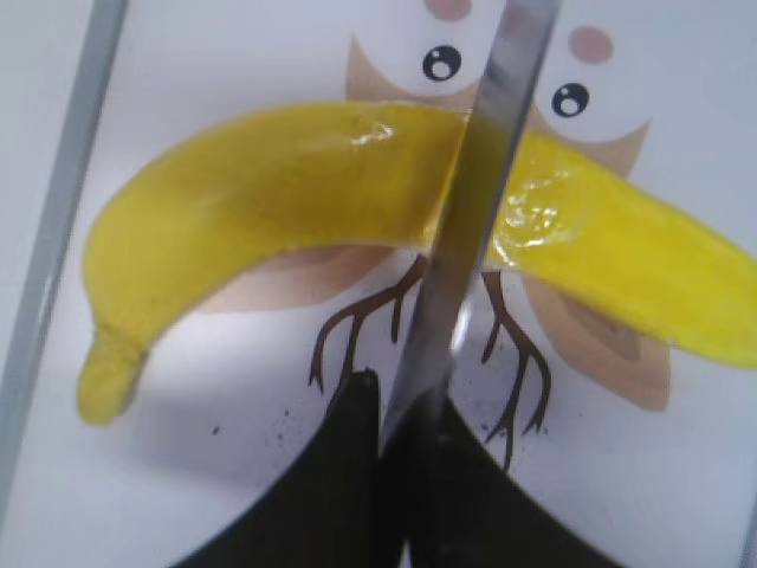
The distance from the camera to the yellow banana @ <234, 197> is 5.0 inches.
